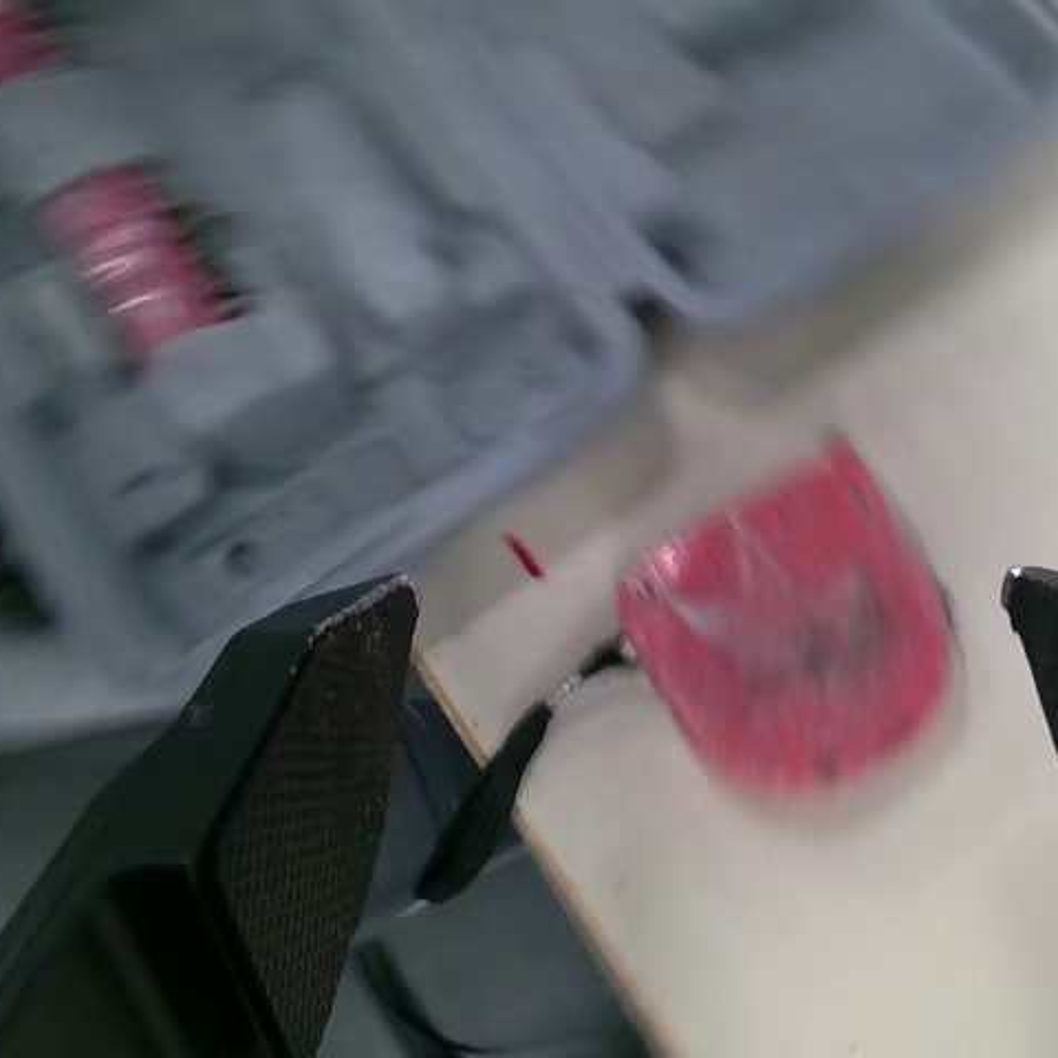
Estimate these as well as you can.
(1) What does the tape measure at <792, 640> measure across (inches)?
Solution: roughly 2.3 inches
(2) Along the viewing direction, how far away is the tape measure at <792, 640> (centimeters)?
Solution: It's about 16.3 centimeters away.
